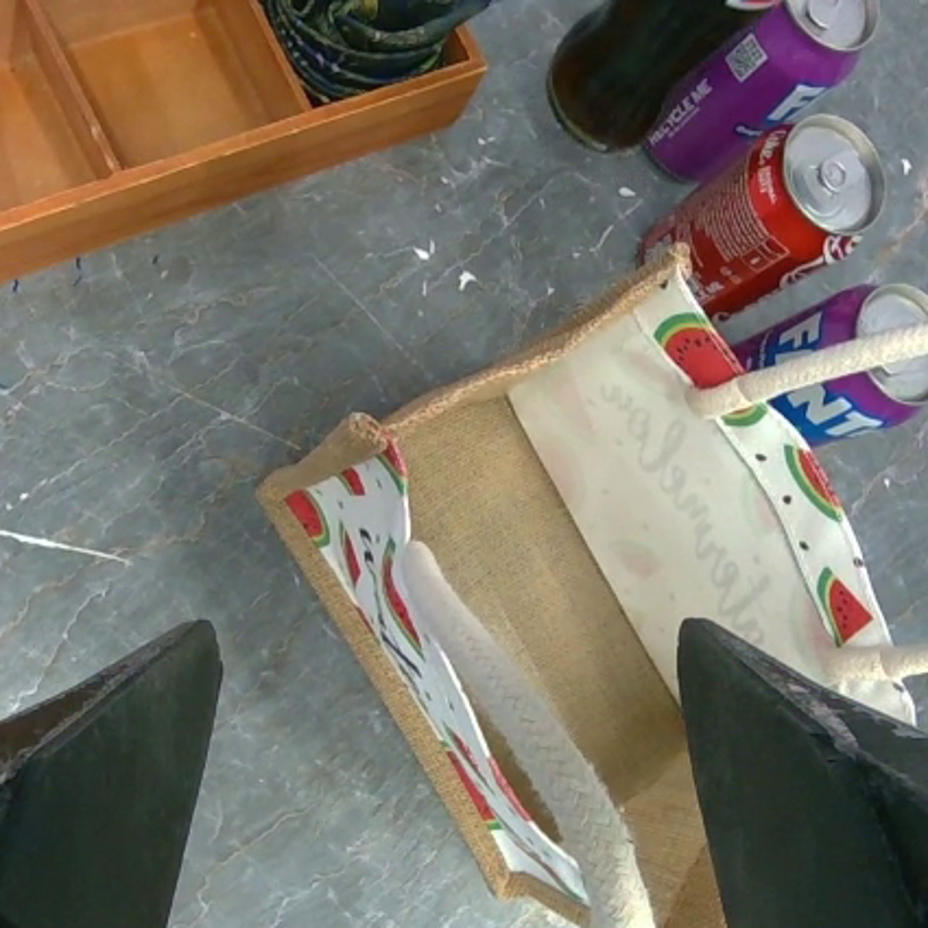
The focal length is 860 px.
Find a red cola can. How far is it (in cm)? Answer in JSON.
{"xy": [789, 208], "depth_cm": 35.5}
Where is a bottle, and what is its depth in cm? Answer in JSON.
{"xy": [614, 66], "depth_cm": 36.9}
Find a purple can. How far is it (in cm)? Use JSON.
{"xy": [776, 66], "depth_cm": 37.7}
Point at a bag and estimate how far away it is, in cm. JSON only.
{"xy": [601, 492], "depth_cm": 39.2}
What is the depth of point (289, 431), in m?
0.389
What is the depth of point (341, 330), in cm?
40.2
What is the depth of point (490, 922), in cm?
39.4
